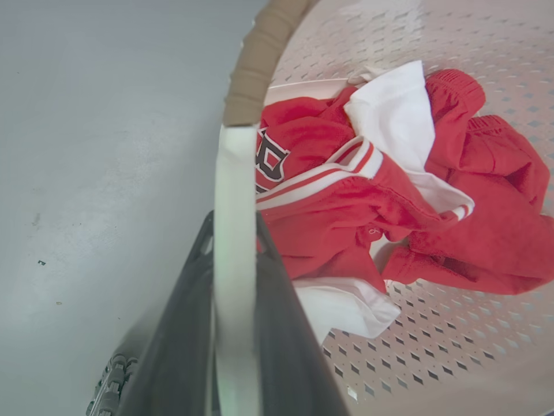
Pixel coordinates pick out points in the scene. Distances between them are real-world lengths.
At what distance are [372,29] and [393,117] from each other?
0.06m

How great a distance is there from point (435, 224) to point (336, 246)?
0.07 meters

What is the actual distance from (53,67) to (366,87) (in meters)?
0.25

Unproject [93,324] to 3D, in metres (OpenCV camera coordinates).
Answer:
(-0.168, 0.108, 0.243)

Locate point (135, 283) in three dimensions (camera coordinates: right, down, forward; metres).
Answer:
(-0.131, 0.070, 0.251)

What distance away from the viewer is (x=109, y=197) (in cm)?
23.6

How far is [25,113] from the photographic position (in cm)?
20.8

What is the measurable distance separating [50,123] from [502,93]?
1.235ft

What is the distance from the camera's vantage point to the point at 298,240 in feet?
0.65

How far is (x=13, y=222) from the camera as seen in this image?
0.21 m

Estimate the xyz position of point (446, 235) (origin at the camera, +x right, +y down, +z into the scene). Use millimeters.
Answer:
(144, 23, 258)

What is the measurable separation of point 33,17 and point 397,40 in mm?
287

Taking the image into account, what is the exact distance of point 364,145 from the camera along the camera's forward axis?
0.665 feet

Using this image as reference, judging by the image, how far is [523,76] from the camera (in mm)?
225

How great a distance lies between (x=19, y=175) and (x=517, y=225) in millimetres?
411

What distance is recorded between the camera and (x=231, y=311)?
0.244ft

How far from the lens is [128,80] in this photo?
22.9cm

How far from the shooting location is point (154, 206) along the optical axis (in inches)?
9.81
